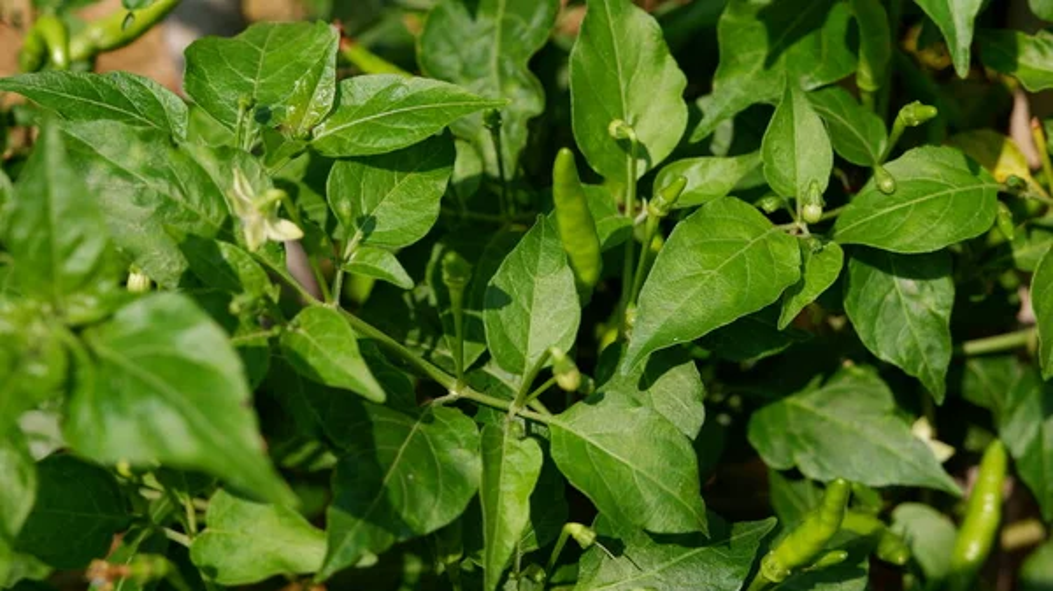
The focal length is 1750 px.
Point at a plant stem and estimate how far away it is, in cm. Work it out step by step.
Pixel: (420, 360)
Endpoints: (269, 265), (550, 423)
Span in the image = sqrt((550 - 269)^2 + (423 - 265)^2) = 322 px
Actual span: about 9.1 cm
Depth = focal length * actual span / span in the image = 1750 * 9.1 / 322 = 49.5 cm
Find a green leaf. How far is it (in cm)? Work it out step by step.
Pixel: (169, 397)
Endpoints: (86, 330), (293, 498)
Span in the image = sqrt((293 - 86)^2 + (498 - 330)^2) = 267 px
Actual span: about 6.0 cm
Depth = focal length * actual span / span in the image = 1750 * 6.0 / 267 = 39.3 cm
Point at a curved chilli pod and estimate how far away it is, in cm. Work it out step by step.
Pixel: (576, 223)
Endpoints: (560, 149), (590, 290)
Span in the image = sqrt((590 - 560)^2 + (290 - 149)^2) = 144 px
Actual span: about 4.2 cm
Depth = focal length * actual span / span in the image = 1750 * 4.2 / 144 = 51.0 cm
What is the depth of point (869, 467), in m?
0.61
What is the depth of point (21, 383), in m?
0.41
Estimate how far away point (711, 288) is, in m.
0.49
